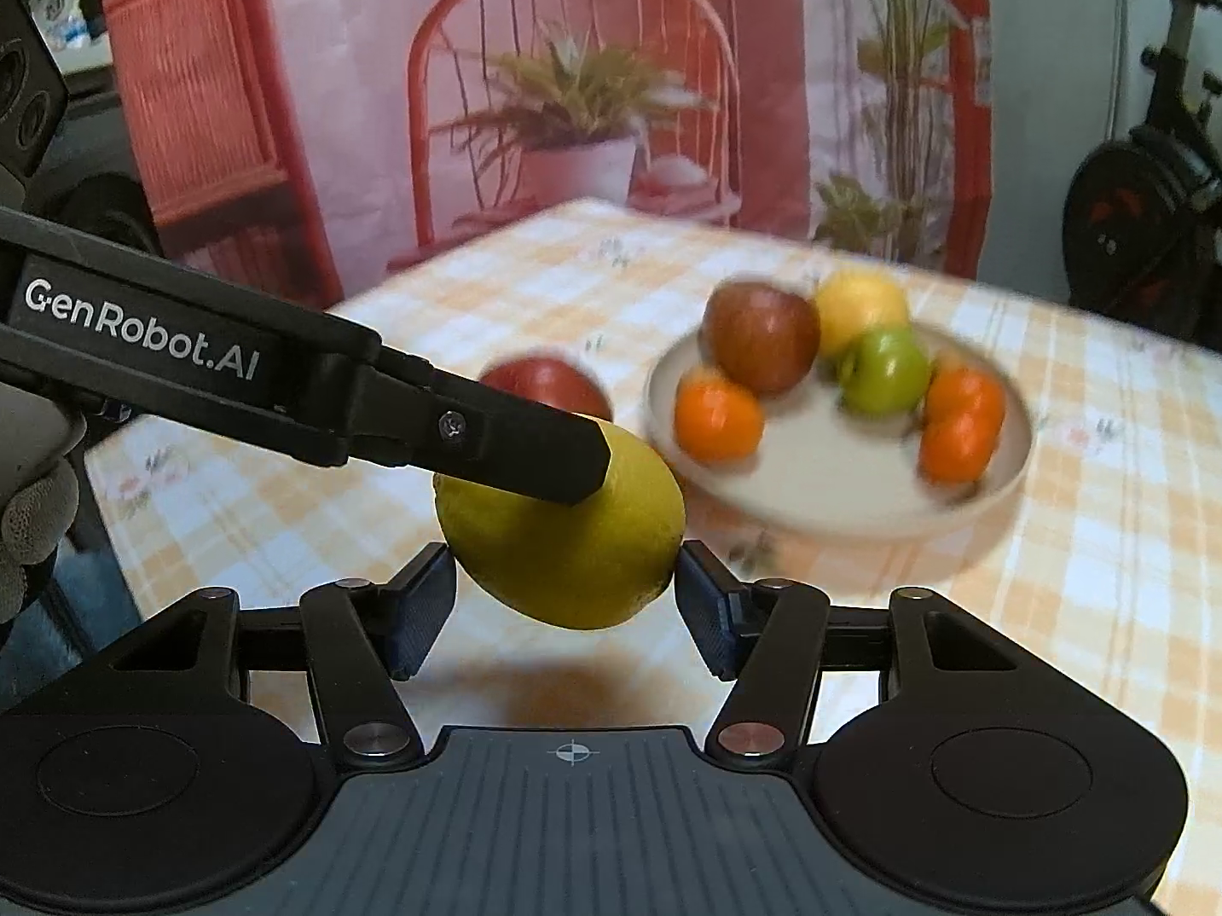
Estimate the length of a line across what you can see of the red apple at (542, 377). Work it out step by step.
Real size: about 5.1 cm
Edge pixels: (498, 364), (606, 397)
Size in the image = sqrt((606 - 498)^2 + (397 - 364)^2) = 113 px
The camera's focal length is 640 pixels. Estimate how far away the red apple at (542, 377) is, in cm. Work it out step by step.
Distance = focal length * real size / size in the image = 640 * 5.1 / 113 = 28.9 cm
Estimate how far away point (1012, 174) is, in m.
1.15
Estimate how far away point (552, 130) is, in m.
0.71
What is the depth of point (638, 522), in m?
0.14
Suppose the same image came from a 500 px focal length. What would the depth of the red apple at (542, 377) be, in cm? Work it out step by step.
Distance = focal length * real size / size in the image = 500 * 5.1 / 113 = 22.6 cm
